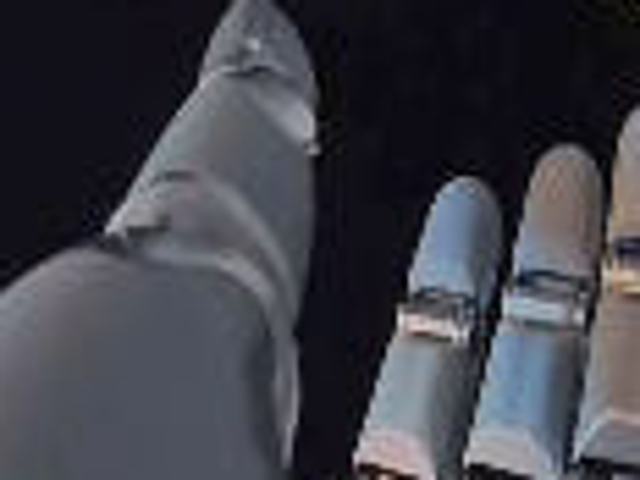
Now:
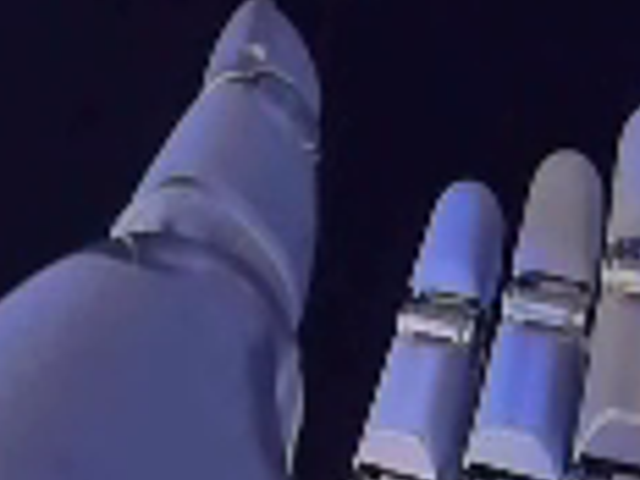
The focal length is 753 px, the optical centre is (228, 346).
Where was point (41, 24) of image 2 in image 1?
[62, 47]
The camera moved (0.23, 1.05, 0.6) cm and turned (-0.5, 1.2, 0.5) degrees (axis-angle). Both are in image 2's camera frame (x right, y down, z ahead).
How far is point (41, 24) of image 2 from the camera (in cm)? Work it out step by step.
In image 1: (62, 47)
Lens distortion: too large to triangulate
Depth by eye ≈ 69.2 cm
